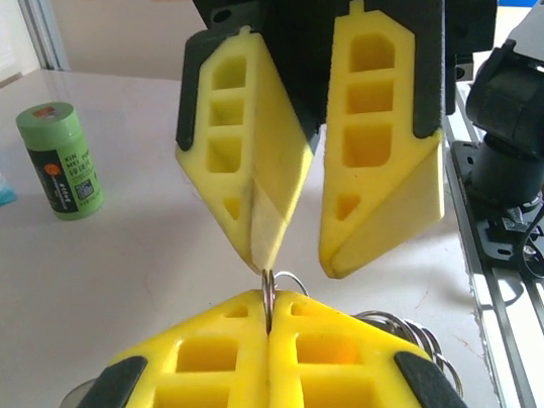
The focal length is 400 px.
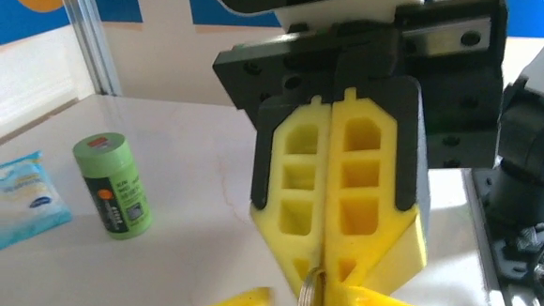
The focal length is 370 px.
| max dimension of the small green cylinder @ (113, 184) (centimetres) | 11.5 |
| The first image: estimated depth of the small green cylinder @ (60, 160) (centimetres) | 35.5 |
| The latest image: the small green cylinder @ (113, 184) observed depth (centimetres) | 36.0 |
